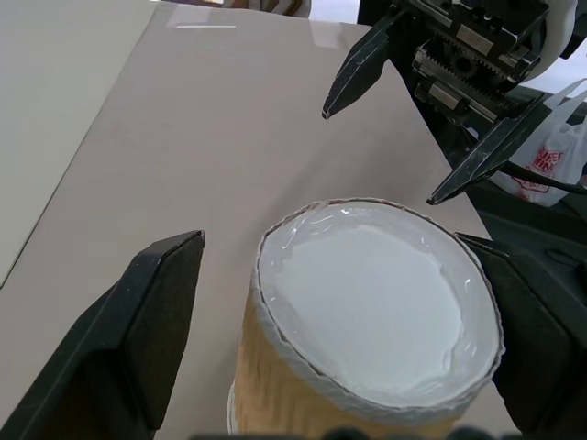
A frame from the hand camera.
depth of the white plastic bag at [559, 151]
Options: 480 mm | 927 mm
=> 927 mm
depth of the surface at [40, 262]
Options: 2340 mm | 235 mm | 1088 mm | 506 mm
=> 235 mm
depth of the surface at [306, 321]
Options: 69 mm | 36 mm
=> 69 mm
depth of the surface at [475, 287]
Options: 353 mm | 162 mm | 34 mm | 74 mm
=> 74 mm
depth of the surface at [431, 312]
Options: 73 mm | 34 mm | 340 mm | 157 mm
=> 73 mm
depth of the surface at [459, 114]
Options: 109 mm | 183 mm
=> 183 mm
